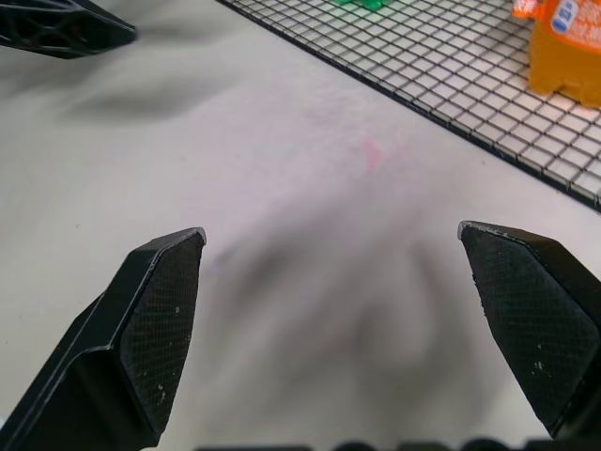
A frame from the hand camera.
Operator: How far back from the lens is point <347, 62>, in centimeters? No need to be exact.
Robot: Approximately 24 centimeters
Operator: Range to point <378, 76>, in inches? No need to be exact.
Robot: Approximately 9 inches
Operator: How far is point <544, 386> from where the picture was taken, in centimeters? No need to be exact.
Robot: Approximately 7 centimeters
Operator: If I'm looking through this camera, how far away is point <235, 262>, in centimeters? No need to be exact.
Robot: Approximately 15 centimeters
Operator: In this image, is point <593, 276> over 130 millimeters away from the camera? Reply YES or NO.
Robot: NO
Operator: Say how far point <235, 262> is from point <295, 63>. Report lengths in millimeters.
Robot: Approximately 153 millimeters
